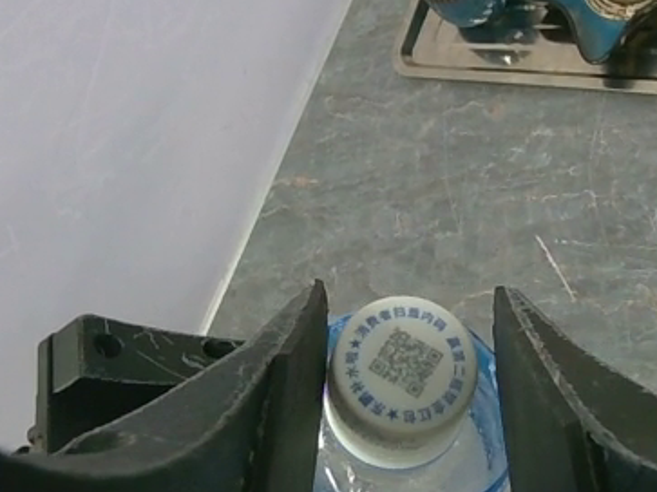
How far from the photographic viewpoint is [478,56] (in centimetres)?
67.3

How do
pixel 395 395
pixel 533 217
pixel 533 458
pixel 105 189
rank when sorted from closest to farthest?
1. pixel 533 458
2. pixel 395 395
3. pixel 533 217
4. pixel 105 189

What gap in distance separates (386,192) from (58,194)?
32.6cm

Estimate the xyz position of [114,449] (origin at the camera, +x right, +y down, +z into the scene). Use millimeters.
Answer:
(-21, 20, 75)

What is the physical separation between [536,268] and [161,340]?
0.409 metres

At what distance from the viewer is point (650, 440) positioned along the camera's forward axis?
0.228 feet

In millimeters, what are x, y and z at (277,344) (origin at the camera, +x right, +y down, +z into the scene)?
(-7, 15, 112)

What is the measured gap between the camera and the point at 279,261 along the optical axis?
77.2cm

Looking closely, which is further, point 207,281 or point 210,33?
point 207,281

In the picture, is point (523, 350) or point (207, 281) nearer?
point (523, 350)

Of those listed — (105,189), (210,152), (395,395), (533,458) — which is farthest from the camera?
(210,152)

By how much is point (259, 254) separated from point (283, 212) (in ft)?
0.172

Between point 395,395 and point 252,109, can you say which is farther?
point 252,109

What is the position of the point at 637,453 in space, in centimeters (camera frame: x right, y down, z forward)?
(2.9, 1.9, 6.4)

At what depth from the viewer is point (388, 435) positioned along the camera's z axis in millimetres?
136

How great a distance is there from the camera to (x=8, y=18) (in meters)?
0.671

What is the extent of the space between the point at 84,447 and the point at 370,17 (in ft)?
2.563

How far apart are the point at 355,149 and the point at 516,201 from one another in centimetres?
21.1

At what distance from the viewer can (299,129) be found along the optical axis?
0.822 meters

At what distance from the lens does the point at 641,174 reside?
0.529 metres

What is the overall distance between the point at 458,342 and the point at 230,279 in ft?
2.276

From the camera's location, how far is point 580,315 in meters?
0.529

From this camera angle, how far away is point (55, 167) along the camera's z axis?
2.403ft
